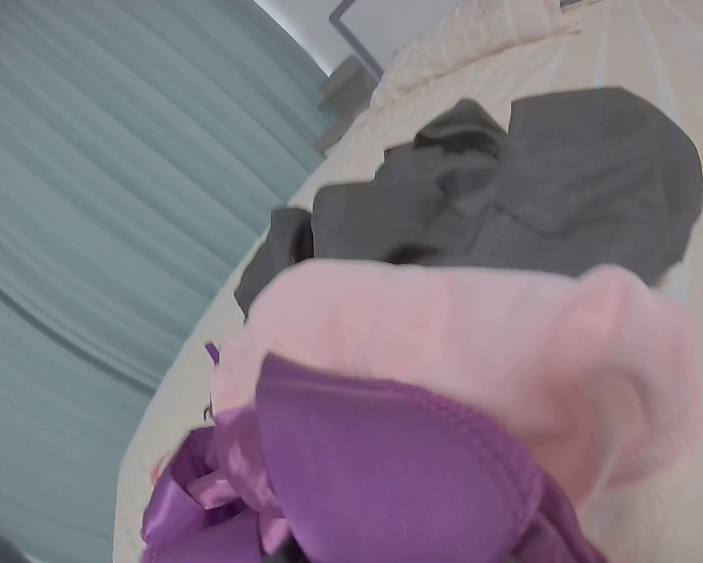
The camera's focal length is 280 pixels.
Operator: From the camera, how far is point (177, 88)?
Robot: 1037 mm
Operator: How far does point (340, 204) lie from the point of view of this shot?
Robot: 184 mm
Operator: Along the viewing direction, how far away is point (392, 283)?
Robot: 118 mm
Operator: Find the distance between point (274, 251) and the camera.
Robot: 223 mm
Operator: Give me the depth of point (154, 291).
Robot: 1094 mm
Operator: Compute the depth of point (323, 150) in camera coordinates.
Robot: 1452 mm
